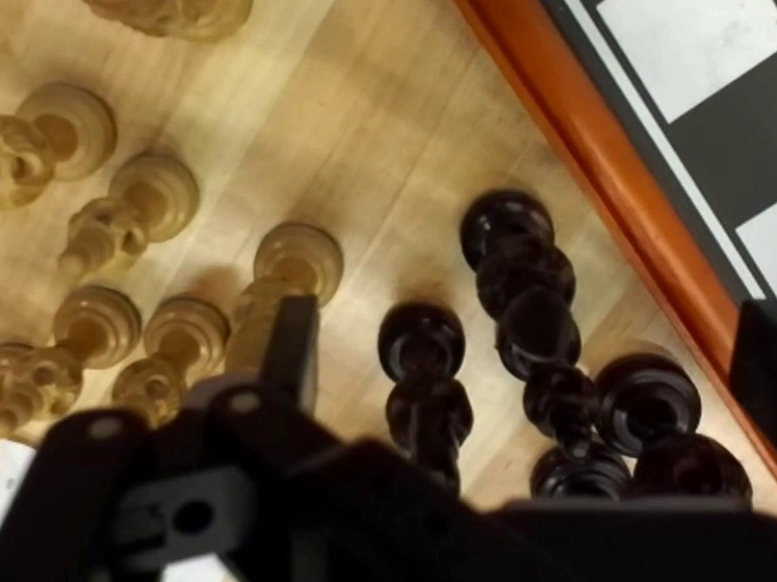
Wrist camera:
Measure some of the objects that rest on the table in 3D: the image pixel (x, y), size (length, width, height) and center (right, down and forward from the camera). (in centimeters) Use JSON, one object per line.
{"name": "black chess piece", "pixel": [525, 284], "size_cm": [5.8, 2.7, 8.6], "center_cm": [3.5, 0.9, 21.6]}
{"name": "light wooden chess piece", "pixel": [151, 199], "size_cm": [2.5, 2.0, 6.3], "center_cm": [-7.2, -2.4, 22.0]}

